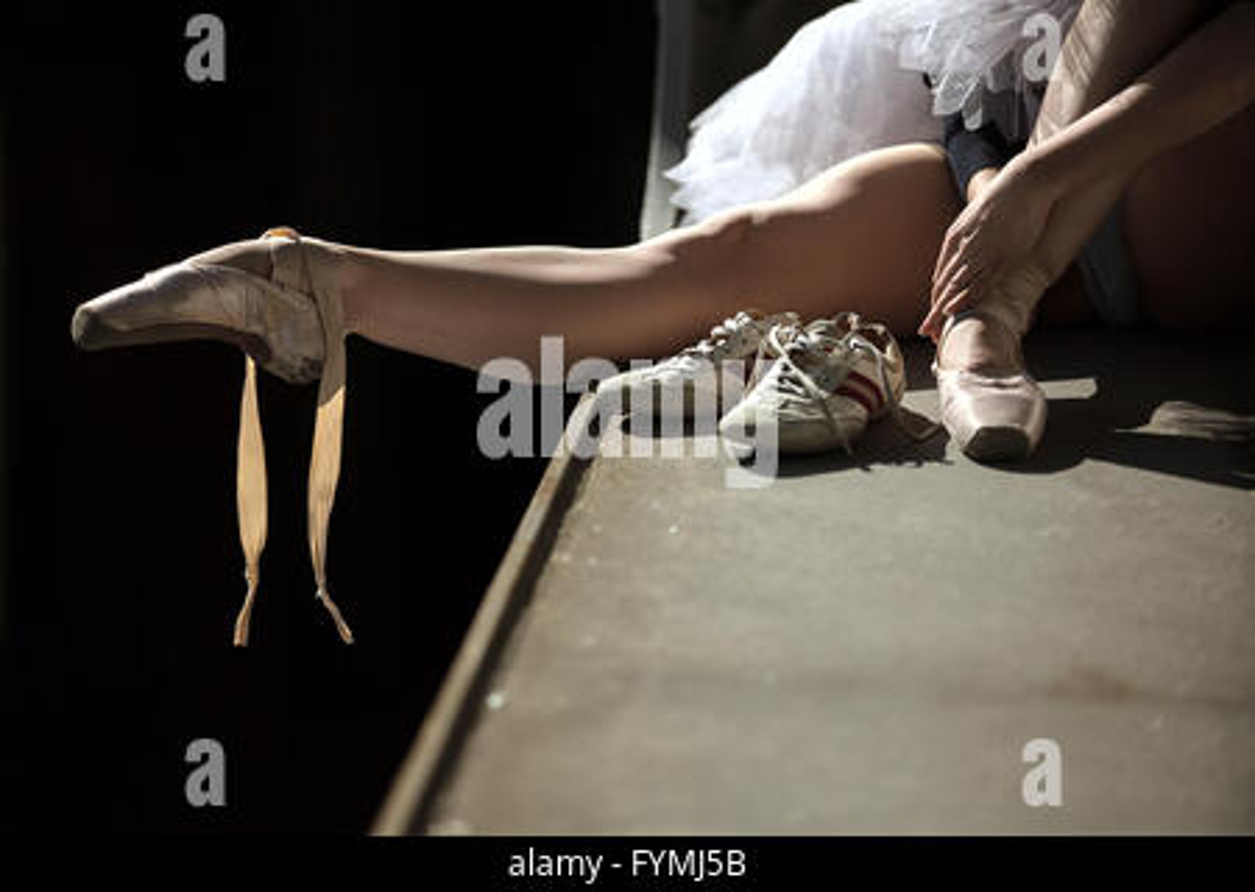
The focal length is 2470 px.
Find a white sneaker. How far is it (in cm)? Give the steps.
Position in the image: (821, 388)
Edges: (720, 433), (899, 355)
Size in the image = √((899 − 720)² + (433 − 355)²) = 195 px
Actual size ≈ 17.0 cm
Depth = focal length × actual size ÷ size in the image = 2470 × 17.0 ÷ 195 = 215.3 cm
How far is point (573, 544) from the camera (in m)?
1.932
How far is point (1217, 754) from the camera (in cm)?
164.5
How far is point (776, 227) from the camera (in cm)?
237.1
